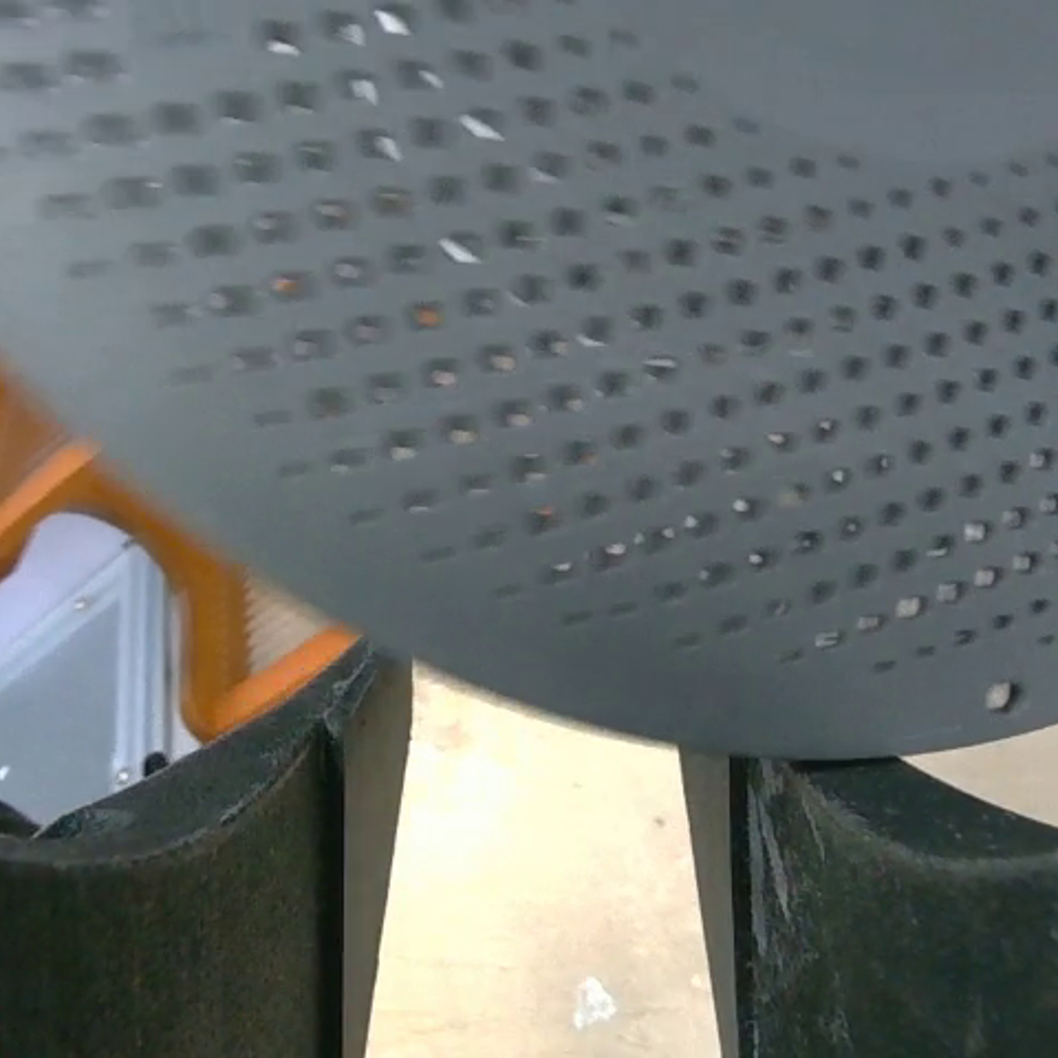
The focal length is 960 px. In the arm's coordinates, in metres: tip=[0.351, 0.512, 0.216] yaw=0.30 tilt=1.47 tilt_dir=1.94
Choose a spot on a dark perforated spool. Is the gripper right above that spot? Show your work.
Dark perforated spool: at (796, 364)
Where the gripper would land: (921, 877)
Offset right in the picture ≈ 0.060 m (as if seen from straight overhead; perspective puts the point's pixel left of the landing spot)
Offset up in the picture ≈ -0.009 m (as if seen from straight overhead; perspective puts the point's pixel above the landing spot)
Picture right, in the arm's axes = (cos(yaw), sin(yaw)) = (cos(0.30), sin(0.30)) = (0.955, 0.296)
Picture up, in the arm's axes = (-sin(yaw), cos(yaw)) = (-0.296, 0.955)
Move = offset right × picture right + offset up × picture up = 0.060 × (0.955, 0.296) + (-0.009) × (-0.296, 0.955) = (0.060, 0.009) m
Target = tip + move = (0.351, 0.512) + (0.060, 0.009) = (0.411, 0.521) m
Length of the move = √(0.060² + 0.009²) = 0.061 m
Lined up (within 0.02 m)? 0.061 ≥ 0.02, so no
